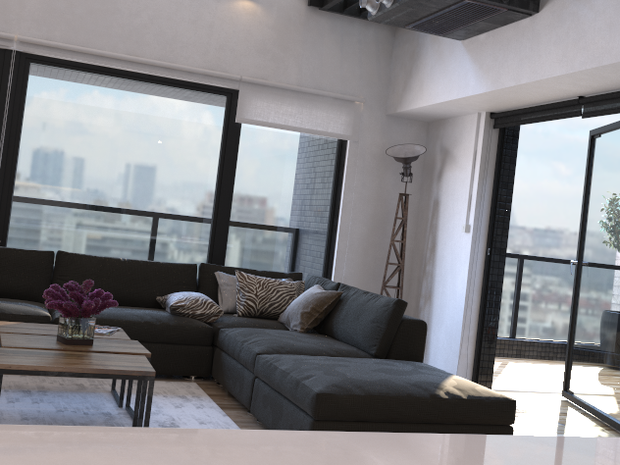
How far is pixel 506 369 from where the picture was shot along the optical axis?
7888 millimetres

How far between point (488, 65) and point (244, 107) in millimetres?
2070

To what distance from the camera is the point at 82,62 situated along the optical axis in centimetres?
648

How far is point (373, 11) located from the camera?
565 centimetres

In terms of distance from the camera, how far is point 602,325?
589 cm

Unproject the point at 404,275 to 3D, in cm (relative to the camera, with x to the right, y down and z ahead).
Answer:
(80, 36, 731)

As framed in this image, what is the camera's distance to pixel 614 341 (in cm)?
565

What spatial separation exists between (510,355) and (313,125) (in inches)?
136

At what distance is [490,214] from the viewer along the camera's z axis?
6.42m

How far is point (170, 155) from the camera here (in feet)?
22.2

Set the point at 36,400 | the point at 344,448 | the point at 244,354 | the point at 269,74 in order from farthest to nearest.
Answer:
the point at 269,74, the point at 244,354, the point at 36,400, the point at 344,448

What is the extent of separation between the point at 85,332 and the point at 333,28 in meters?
3.72

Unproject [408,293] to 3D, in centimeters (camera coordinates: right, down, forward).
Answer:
(83, 52, 733)

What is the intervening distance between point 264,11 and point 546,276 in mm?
4215

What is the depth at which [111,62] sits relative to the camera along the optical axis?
650cm

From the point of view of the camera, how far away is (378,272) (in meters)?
7.23

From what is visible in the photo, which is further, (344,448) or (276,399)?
(276,399)

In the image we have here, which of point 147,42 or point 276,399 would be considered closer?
point 276,399

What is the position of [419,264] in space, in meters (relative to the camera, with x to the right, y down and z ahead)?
(0.91, 0.27, 7.19)

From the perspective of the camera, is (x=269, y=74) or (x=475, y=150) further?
(x=269, y=74)

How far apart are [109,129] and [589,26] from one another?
11.9ft

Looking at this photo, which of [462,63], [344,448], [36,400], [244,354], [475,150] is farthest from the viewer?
[475,150]

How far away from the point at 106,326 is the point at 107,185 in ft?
5.17
